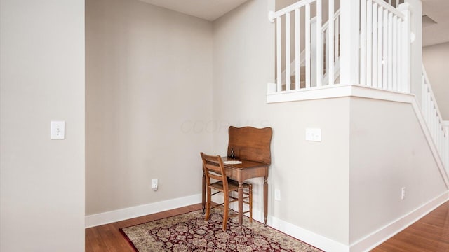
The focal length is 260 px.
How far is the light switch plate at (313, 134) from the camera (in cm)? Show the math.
Endpoints: (305, 134), (321, 134)
Actual size ≈ 15.0 cm
Size in pixels = 321 - 305 = 16 px
Depth = focal length · actual size / size in pixels = 260 · 15.0 / 16 = 243.8 cm
